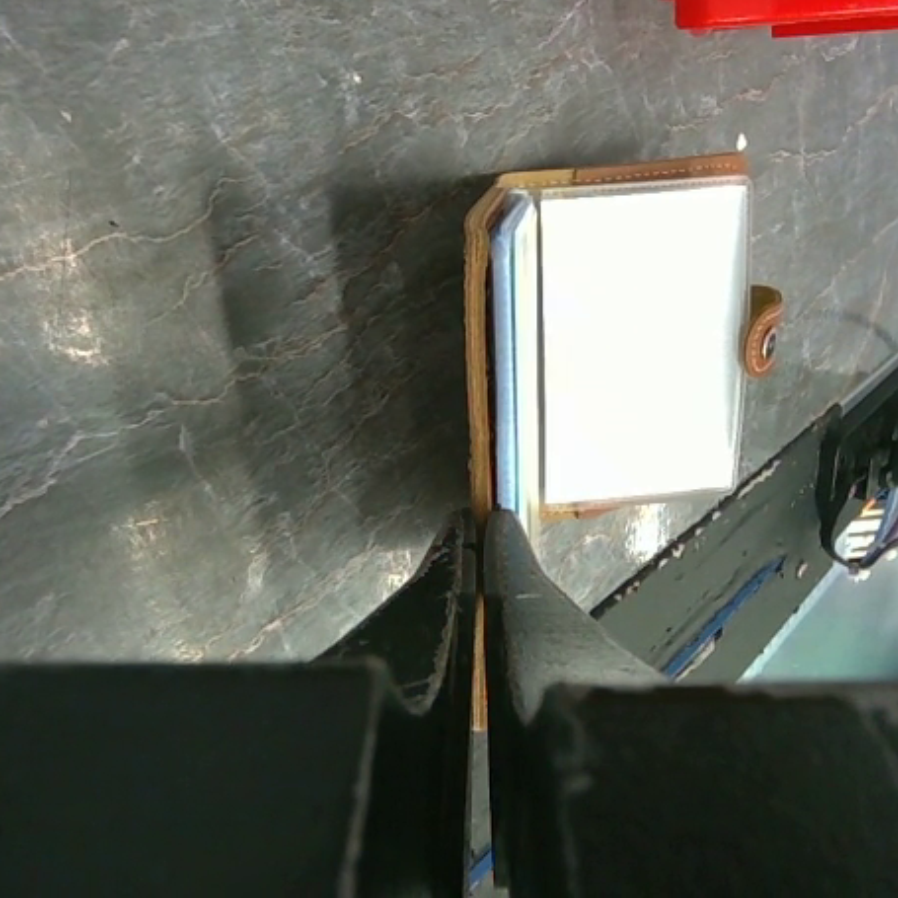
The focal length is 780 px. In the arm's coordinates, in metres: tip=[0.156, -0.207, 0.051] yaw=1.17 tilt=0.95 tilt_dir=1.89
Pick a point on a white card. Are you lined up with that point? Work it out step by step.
White card: at (638, 336)
Going straight down, the gripper lands at: (339, 472)
Offset right in the image ≈ 0.054 m
Offset up in the image ≈ 0.029 m
Image right, in the arm's axes = (cos(yaw), sin(yaw)) = (cos(1.17), sin(1.17)) = (0.390, 0.921)
Image up, in the arm's axes = (-sin(yaw), cos(yaw)) = (-0.921, 0.390)
Move = offset right × image right + offset up × image up = 0.054 × (0.390, 0.921) + 0.029 × (-0.921, 0.390) = (-0.006, 0.061) m
Goal = tip + move = (0.156, -0.207) + (-0.006, 0.061) = (0.150, -0.146) m
Length of the move = √((-0.006)² + 0.061²) = 0.061 m
Lined up (within 0.02 m)? 0.061 ≥ 0.02, so no
